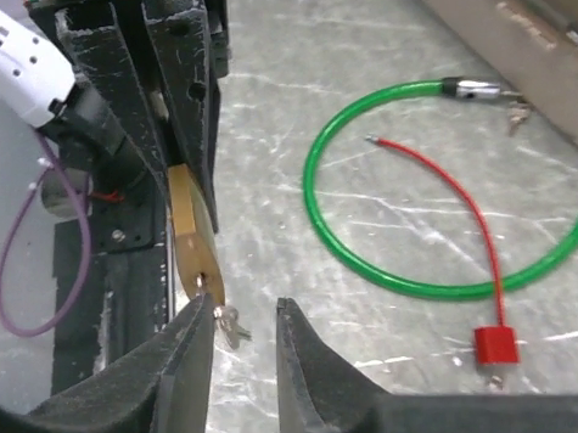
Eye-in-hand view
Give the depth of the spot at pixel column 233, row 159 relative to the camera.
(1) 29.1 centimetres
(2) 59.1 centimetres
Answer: 2
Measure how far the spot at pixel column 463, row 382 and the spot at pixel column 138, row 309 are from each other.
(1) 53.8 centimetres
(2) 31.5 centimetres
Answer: 2
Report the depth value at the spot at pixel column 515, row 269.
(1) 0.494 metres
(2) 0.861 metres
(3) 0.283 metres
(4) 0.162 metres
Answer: 1
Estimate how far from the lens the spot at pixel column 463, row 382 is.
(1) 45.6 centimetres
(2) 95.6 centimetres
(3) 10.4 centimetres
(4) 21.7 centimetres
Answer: 1
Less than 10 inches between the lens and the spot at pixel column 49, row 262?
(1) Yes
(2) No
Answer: 2
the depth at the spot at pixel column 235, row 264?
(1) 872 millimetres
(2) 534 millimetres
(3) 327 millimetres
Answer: 2
